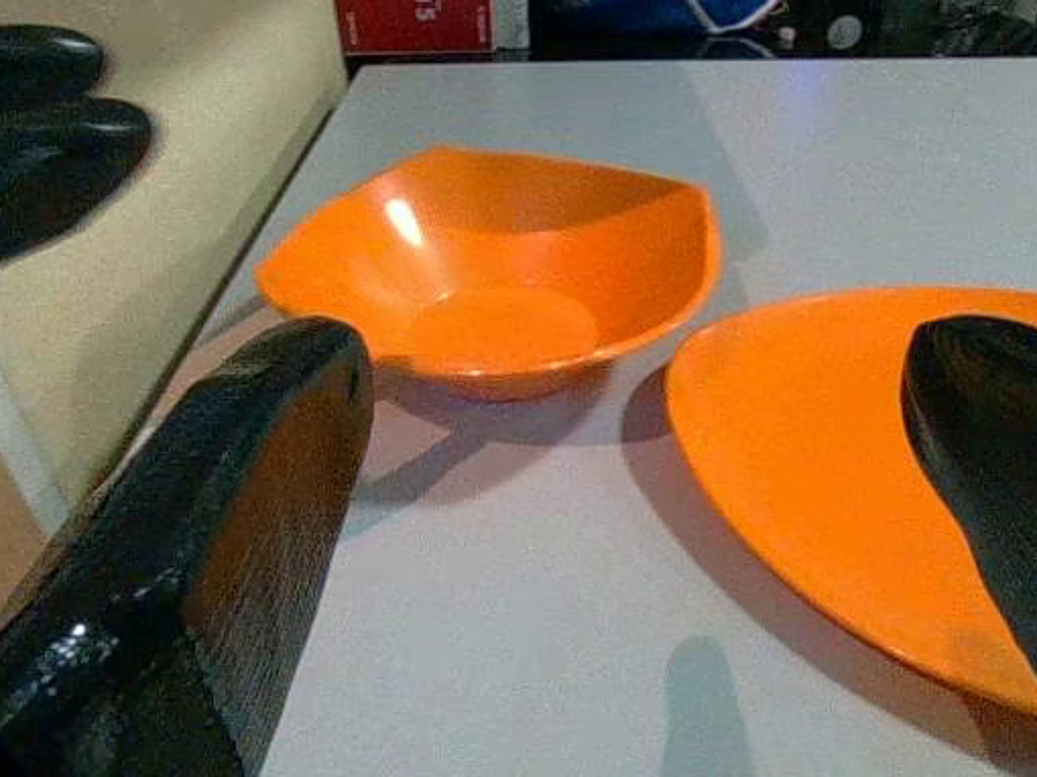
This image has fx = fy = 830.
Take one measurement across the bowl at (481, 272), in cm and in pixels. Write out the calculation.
Actual size: about 18.0 cm
Endpoints: (279, 245), (702, 303)
Size in the image = sqrt((702 - 279)^2 + (303 - 245)^2) = 427 px
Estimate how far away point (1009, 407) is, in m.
0.08
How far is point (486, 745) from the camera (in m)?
0.21
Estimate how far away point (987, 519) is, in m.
0.09
